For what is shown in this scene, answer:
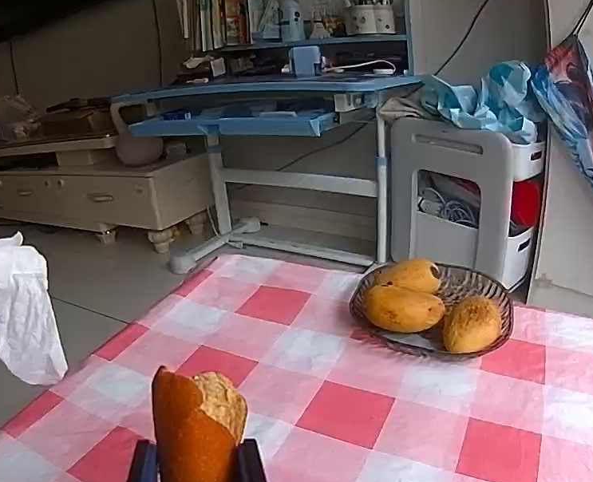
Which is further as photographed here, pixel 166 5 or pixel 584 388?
pixel 166 5

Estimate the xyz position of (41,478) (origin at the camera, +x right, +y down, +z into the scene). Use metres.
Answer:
(-0.161, 0.150, 0.256)

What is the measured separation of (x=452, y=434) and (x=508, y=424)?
0.045 m

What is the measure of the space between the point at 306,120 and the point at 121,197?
35.11 inches

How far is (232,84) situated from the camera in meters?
1.113

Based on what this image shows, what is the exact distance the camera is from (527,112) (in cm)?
104.7

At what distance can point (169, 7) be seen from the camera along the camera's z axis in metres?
1.713

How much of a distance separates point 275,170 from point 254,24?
504mm

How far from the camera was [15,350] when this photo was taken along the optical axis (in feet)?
0.619

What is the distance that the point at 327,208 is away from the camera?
1.707m

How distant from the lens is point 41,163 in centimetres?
196.1

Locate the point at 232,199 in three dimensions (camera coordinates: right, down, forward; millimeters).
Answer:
(-240, -159, 1876)

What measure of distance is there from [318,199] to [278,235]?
7.67 inches

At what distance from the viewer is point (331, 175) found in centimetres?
157.6

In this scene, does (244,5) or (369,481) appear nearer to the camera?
(369,481)

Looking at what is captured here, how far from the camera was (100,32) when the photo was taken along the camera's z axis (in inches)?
75.59
